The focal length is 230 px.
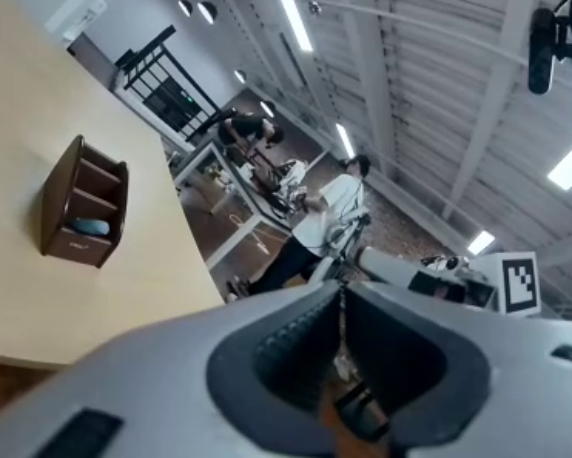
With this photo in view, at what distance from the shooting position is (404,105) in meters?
2.576

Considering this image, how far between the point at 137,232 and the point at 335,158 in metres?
4.444

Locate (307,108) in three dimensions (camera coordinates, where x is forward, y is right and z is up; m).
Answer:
(4.261, 0.358, 2.401)

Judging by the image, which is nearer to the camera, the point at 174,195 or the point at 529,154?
the point at 174,195

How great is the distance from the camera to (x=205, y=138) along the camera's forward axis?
7.626ft

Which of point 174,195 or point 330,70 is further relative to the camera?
point 330,70

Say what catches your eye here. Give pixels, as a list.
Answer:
- organizer [85,204]

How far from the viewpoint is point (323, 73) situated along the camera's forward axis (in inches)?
144.50

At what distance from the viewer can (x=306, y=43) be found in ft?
7.274

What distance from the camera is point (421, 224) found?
4089 millimetres

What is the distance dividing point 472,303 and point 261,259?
3042mm

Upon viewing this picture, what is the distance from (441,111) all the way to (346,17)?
1568 mm

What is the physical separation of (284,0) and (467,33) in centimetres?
191.8

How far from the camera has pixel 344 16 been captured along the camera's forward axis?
5.246 feet

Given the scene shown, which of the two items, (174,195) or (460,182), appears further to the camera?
(460,182)

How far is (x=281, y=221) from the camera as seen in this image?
201.4cm

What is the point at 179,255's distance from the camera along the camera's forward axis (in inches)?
23.05

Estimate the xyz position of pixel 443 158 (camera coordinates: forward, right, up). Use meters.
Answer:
(2.821, 2.325, 0.980)
